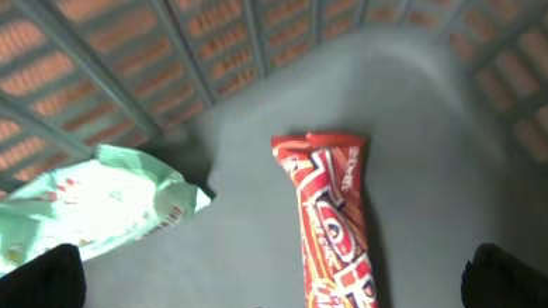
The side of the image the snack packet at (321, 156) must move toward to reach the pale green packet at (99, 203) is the left.
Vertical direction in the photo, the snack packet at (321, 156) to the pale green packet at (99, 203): down.
